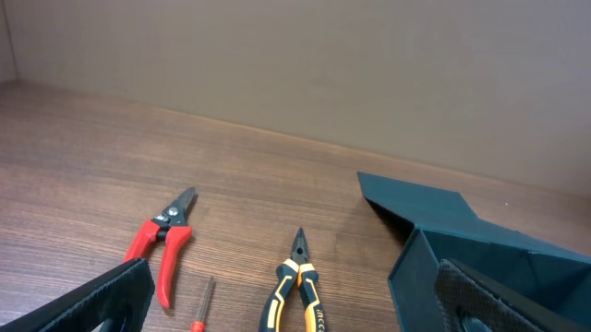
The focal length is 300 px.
**Question:** What's the camera's distance to pixel <149, 285> in inches? Leave out the unit.
**Answer:** 3.7

**Question:** What's the camera's distance to pixel <250, 124> in inches? Leave out the unit.
**Answer:** 24.5

**Question:** Is pixel <448, 232> nearer to the point the photo was taken from than pixel <332, 77>?
**Answer:** yep

**Question:** is pixel <388, 53> nearer to camera compared to pixel <455, 252>
**Answer:** nope

**Question:** How much distance separates the camera from pixel <303, 171> in inches? Leave out the unit.
**Answer:** 19.9

**Question:** Report the point-to-point distance between pixel <455, 252> and pixel <149, 285>. Use inches. Leave out the unit.
**Answer:** 11.7

